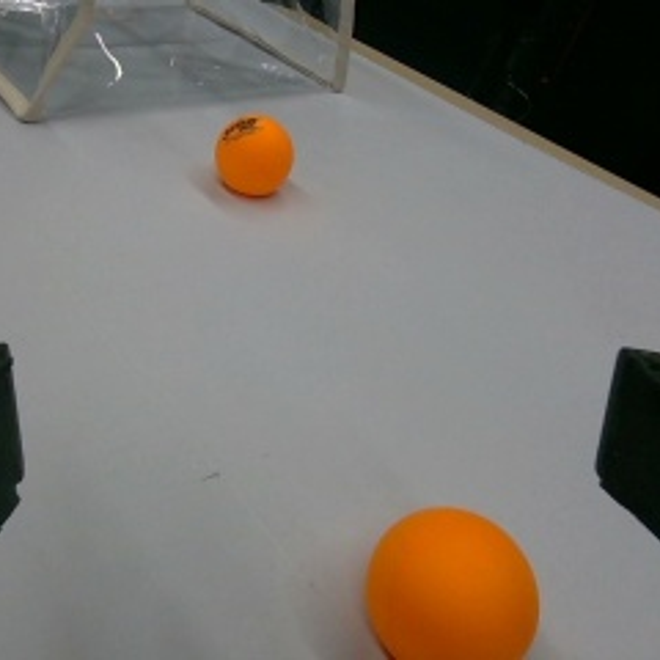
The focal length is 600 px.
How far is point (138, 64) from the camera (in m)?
0.422
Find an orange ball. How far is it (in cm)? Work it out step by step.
Position in the image: (449, 595)
Edge pixels: (367, 584), (534, 584)
Size in the image = 534 - 367 = 167 px
Actual size ≈ 3.8 cm
Distance from the camera = focal length × actual size / size in the image = 600 × 3.8 / 167 = 13.7 cm
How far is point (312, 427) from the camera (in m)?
0.203
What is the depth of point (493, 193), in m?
0.372
